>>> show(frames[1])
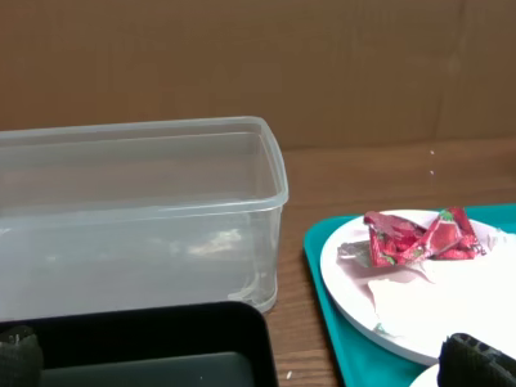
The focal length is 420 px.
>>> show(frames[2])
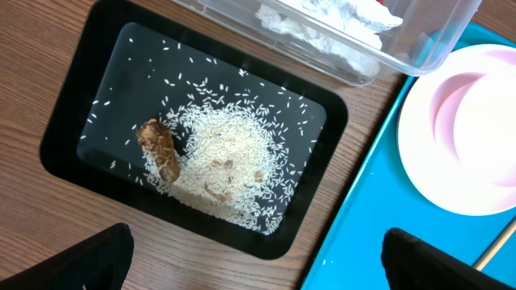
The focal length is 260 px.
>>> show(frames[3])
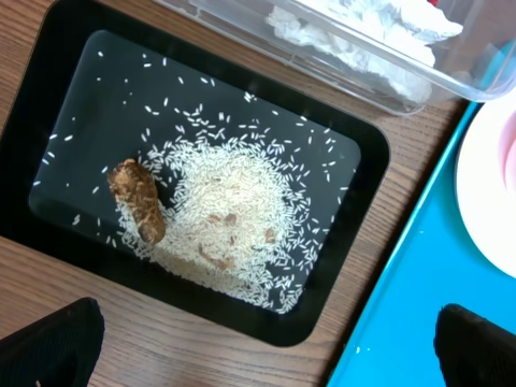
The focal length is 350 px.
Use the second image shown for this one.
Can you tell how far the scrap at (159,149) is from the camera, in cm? I'd estimate 26.7 centimetres.
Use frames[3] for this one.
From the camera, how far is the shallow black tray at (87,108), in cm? It's about 29.1 centimetres away.
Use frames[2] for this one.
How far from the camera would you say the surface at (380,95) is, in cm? Depth: 29.9 centimetres.
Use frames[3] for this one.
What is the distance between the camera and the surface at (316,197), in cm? Approximately 29.6 centimetres.
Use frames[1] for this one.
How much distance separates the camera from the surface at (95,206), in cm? The surface at (95,206) sits about 46.6 centimetres away.
